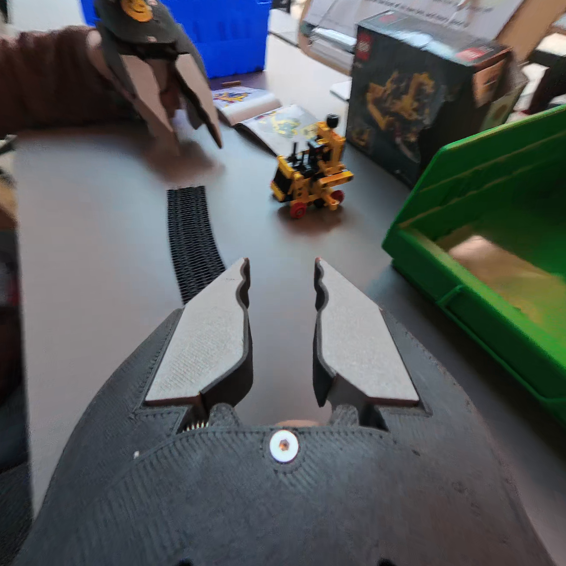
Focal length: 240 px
In the comparison between the point at 391,147 and the point at 379,270, the closer to the camera is the point at 379,270.
In the comparison between the point at 288,109 and the point at 484,182, the closer to the camera is the point at 484,182.
In the comparison between the point at 177,28 and the point at 480,189, the closer to the camera is the point at 480,189.
Measured point to point, the point at 425,57 and the point at 391,147 are 0.086 m apart.
The point at 425,57 lies at roughly 0.207 m from the camera.
The estimated distance from the point at 177,28 to the point at 379,270 is 0.352 m.
